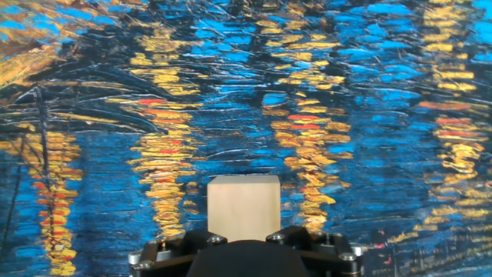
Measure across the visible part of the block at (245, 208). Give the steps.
True span ~ 5.8 cm
Endpoints: (207, 208), (280, 208)
Apparent span = 280 - 207 = 73 px
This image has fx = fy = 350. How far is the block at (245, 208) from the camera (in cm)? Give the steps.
Depth = focal length * true span / apparent span = 350 * 5.8 / 73 = 27.8 cm
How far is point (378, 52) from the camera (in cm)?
32.9
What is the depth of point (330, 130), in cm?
33.2
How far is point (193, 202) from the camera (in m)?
0.339
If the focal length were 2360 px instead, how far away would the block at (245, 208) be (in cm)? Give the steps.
Depth = focal length * true span / apparent span = 2360 * 5.8 / 73 = 187.5 cm
